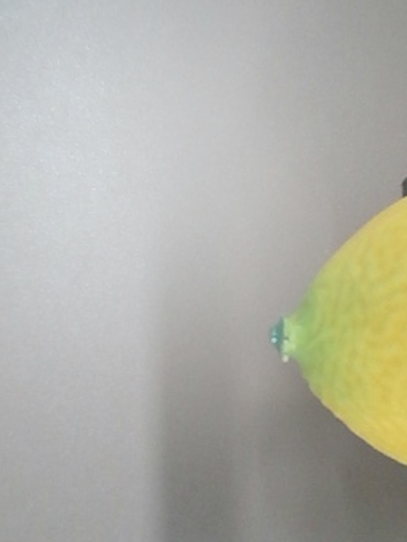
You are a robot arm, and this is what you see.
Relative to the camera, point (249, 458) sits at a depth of 233mm.
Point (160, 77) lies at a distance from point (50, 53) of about 42mm.
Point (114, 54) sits 233mm from the camera.
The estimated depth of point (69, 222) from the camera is 228mm.
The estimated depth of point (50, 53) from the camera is 230mm.
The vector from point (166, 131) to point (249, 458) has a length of 128mm.
